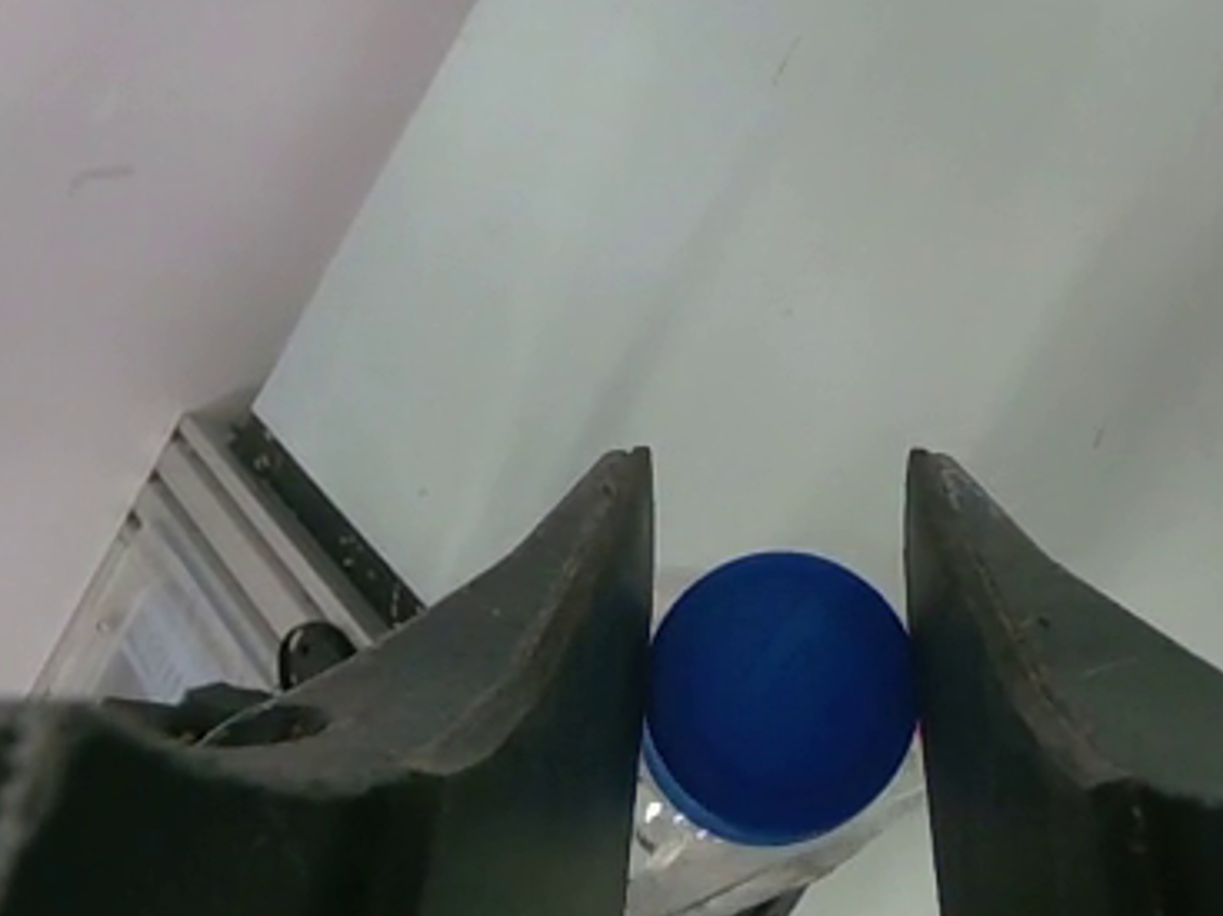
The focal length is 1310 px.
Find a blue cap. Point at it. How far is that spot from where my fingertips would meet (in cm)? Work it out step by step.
Where the fingertips would meet: at (780, 480), depth ≈ 14.9 cm
Blue cap: at (781, 721), depth ≈ 13.0 cm
Ahead = object depth - fingertip depth = 13.0 - 14.9 = -1.9 cm
Right of the fingertips ≈ 0.0 cm
Down from the fingertips ≈ 2.2 cm
Straight-line distance = √(ahead² + right² + down²) = √((-1.9)² + 0.0² + 2.2²) = 2.9 cm
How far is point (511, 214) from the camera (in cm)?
69.2
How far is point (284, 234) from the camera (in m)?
0.807
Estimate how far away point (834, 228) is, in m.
0.563
